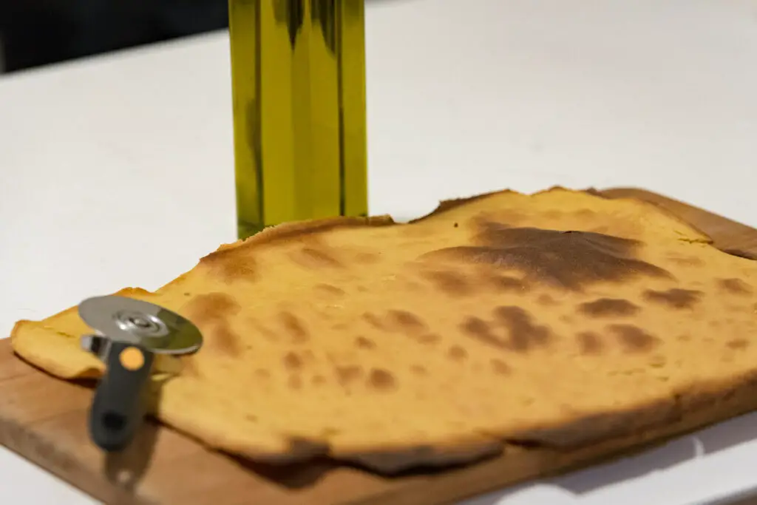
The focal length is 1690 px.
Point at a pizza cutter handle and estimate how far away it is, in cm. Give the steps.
Pixel: (120, 397)
Edges: (106, 451), (132, 344)
Size in the image = sqrt((132 - 106)^2 + (451 - 344)^2) = 110 px
True size: about 7.3 cm
Depth = focal length * true size / size in the image = 1690 * 7.3 / 110 = 112.2 cm
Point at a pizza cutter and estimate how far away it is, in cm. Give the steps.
Pixel: (129, 360)
Edges: (106, 451), (144, 302)
Size in the image = sqrt((144 - 106)^2 + (451 - 302)^2) = 154 px
True size: about 10.5 cm
Depth = focal length * true size / size in the image = 1690 * 10.5 / 154 = 115.2 cm
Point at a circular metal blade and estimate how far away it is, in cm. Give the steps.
Pixel: (140, 324)
Edges: (79, 306), (201, 342)
Size in the image = sqrt((201 - 79)^2 + (342 - 306)^2) = 127 px
True size: about 9.0 cm
Depth = focal length * true size / size in the image = 1690 * 9.0 / 127 = 119.8 cm
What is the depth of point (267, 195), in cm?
156.9
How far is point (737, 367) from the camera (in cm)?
122.6
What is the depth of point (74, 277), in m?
1.530
